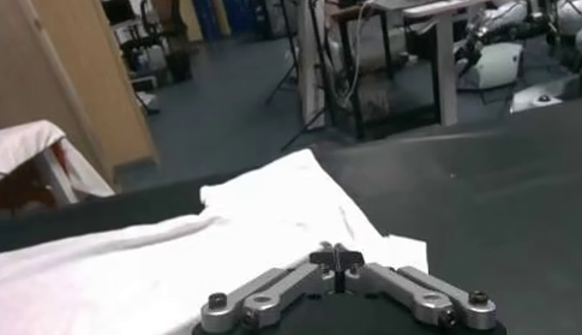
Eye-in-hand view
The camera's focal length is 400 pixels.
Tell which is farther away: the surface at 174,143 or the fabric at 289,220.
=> The surface at 174,143 is farther.
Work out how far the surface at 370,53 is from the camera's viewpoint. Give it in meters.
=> It's 3.798m away.
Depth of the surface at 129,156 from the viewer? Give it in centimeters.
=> 260.3cm, roughly.
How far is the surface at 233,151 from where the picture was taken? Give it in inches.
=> Maybe 106.9in.
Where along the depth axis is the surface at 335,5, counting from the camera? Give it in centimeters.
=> Around 214.3cm.
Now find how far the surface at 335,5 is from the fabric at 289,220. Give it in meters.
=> 1.964m or so.
